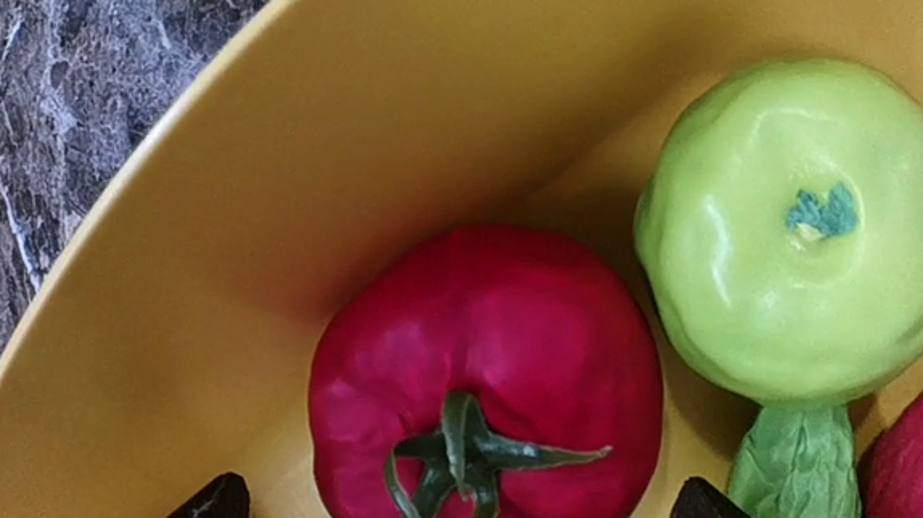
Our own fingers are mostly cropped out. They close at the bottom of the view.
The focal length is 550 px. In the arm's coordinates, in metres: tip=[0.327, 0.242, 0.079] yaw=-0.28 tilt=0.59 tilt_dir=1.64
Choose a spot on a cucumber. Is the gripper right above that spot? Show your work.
Cucumber: pixel (796, 481)
Going straight down, the gripper lands at: (461, 513)
Offset right in the picture ≈ 0.073 m
Offset up in the picture ≈ -0.005 m (measured in the arm's xy plane; from this camera angle, the point appears above the landing spot)
Picture right, in the arm's axes = (cos(yaw), sin(yaw)) = (cos(-0.28), sin(-0.28)) = (0.961, -0.276)
Picture up, in the arm's axes = (-sin(yaw), cos(yaw)) = (0.276, 0.961)
Move = offset right × picture right + offset up × picture up = 0.073 × (0.961, -0.276) + (-0.005) × (0.276, 0.961) = (0.069, -0.025) m
New position = tip + move = (0.327, 0.242) + (0.069, -0.025) = (0.396, 0.217) m
Distance to move = √(0.069² + (-0.025)²) = 0.073 m
Lined up (within 0.02 m)? 0.073 ≥ 0.02, so no
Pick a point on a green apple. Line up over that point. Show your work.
Green apple: pixel (804, 224)
Going straight down, the gripper lands at: (461, 513)
Offset right in the picture ≈ 0.060 m
Offset up in the picture ≈ 0.052 m
Picture right, in the arm's axes = (cos(yaw), sin(yaw)) = (cos(-0.28), sin(-0.28)) = (0.961, -0.276)
Picture up, in the arm's axes = (-sin(yaw), cos(yaw)) = (0.276, 0.961)
Move = offset right × picture right + offset up × picture up = 0.060 × (0.961, -0.276) + 0.052 × (0.276, 0.961) = (0.072, 0.033) m
New position = tip + move = (0.327, 0.242) + (0.072, 0.033) = (0.399, 0.275) m
Distance to move = √(0.072² + 0.033²) = 0.079 m
Lined up to begin with (within 0.02 m)? 0.079 ≥ 0.02, so no
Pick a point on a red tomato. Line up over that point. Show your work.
Red tomato: pixel (483, 386)
Going straight down, the gripper lands at: (461, 513)
Offset right in the picture ≈ 0.005 m
Offset up in the picture ≈ 0.025 m
Picture right, in the arm's axes = (cos(yaw), sin(yaw)) = (cos(-0.28), sin(-0.28)) = (0.961, -0.276)
Picture up, in the arm's axes = (-sin(yaw), cos(yaw)) = (0.276, 0.961)
Move = offset right × picture right + offset up × picture up = 0.005 × (0.961, -0.276) + 0.025 × (0.276, 0.961) = (0.012, 0.023) m
New position = tip + move = (0.327, 0.242) + (0.012, 0.023) = (0.339, 0.265) m
Distance to move = √(0.012² + 0.023²) = 0.026 m
Lined up to begin with (within 0.02 m)? 0.026 ≥ 0.02, so no
